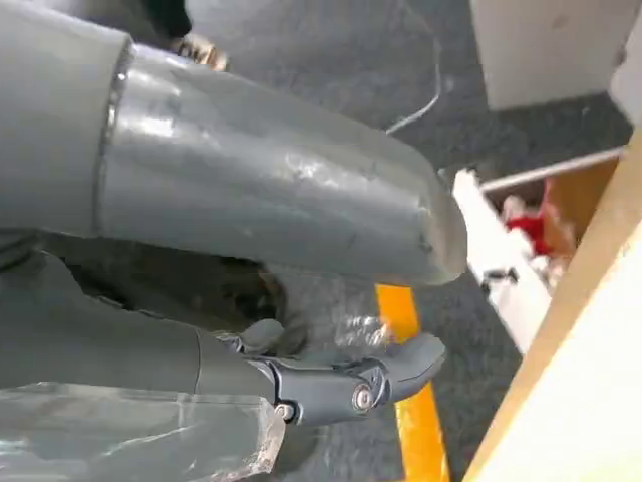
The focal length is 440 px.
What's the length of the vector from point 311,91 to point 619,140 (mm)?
740
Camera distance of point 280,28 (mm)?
1417
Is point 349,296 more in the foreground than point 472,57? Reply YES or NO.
YES
